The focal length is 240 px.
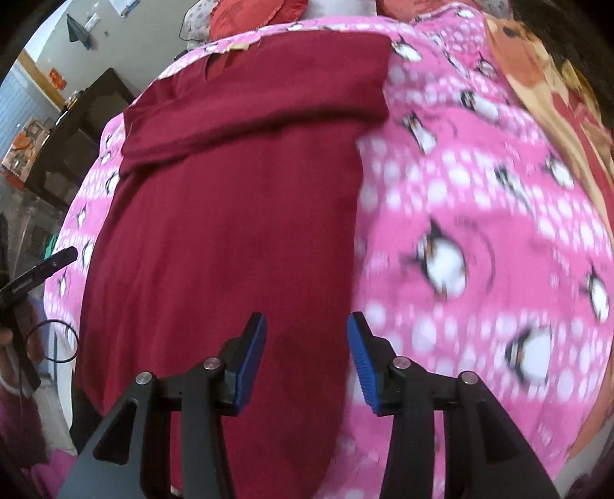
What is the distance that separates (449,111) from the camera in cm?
18.1

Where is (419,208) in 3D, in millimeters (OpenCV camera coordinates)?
(84, -37, 161)

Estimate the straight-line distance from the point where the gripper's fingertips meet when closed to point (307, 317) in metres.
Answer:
0.01

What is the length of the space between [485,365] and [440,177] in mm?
148

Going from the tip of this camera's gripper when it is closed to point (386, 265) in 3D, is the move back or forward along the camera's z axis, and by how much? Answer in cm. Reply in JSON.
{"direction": "forward", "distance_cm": 2.2}

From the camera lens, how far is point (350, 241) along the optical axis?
152 mm

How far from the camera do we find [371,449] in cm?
11.4

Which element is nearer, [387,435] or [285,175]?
[387,435]

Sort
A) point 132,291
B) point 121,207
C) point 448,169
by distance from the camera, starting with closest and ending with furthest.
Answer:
point 448,169, point 132,291, point 121,207

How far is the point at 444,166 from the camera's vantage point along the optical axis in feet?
0.53

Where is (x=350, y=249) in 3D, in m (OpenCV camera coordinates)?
(0.027, -0.005, 0.150)

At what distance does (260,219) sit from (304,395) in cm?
12.2

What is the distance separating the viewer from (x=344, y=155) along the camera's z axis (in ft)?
0.53

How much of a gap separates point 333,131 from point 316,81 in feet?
0.23

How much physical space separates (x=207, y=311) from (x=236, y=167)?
0.409 ft

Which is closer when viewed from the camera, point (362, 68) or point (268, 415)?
point (268, 415)

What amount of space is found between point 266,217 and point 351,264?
0.07 m

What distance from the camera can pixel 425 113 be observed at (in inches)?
7.61

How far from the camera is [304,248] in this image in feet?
0.50

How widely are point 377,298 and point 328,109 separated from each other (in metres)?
0.15

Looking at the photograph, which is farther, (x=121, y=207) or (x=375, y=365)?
(x=121, y=207)

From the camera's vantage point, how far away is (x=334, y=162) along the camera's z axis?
161 millimetres

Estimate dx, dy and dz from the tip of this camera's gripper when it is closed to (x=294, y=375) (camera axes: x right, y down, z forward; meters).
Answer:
(-0.009, 0.034, 0.000)

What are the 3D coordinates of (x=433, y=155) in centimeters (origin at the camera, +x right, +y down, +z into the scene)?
(11.3, -9.2, 17.7)

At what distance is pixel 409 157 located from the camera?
0.589ft

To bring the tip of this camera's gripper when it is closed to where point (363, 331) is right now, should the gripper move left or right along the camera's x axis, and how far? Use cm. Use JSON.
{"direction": "right", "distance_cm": 2.3}

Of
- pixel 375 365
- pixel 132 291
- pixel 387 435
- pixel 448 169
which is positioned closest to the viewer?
pixel 375 365
